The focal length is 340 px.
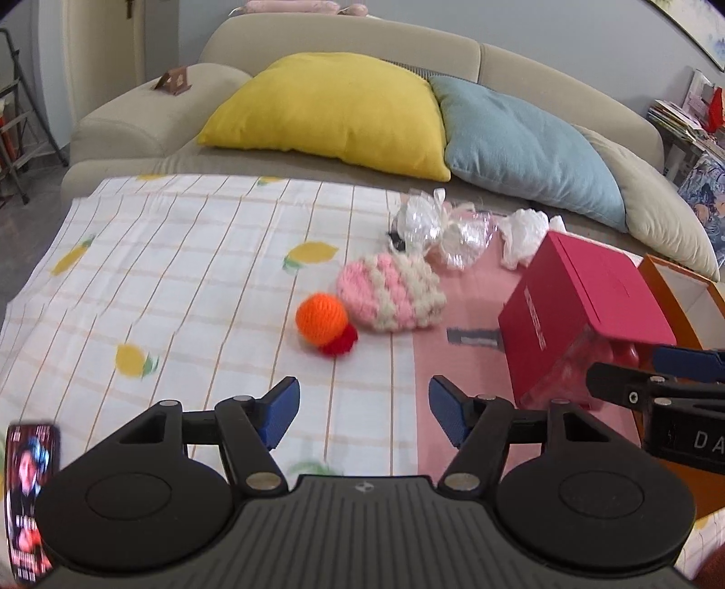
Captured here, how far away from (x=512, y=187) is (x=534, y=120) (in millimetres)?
230

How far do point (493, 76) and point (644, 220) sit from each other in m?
0.770

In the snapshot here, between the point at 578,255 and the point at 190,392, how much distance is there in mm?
349

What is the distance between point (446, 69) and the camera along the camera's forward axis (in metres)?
0.929

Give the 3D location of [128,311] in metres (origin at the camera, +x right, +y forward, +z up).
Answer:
(-0.242, 0.285, -0.007)

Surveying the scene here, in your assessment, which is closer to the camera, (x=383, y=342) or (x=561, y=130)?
(x=383, y=342)

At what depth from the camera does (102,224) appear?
0.370m

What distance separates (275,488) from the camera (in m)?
0.058

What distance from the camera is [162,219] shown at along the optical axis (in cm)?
38.5

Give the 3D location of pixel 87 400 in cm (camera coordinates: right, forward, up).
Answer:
(-24.6, 21.5, -8.6)

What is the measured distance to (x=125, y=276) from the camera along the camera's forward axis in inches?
12.40

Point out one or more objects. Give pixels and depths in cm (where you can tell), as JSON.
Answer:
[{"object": "white crumpled bag", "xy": [521, 234], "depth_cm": 41.6}, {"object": "phone", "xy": [30, 499]}, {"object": "red box", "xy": [585, 313], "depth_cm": 20.3}]

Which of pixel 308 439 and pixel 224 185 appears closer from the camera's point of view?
pixel 308 439

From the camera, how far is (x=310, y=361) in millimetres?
286

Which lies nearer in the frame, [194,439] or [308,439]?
[194,439]

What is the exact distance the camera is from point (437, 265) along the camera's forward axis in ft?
1.284

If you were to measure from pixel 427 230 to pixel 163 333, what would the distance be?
0.960ft

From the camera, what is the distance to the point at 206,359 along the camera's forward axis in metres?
0.269
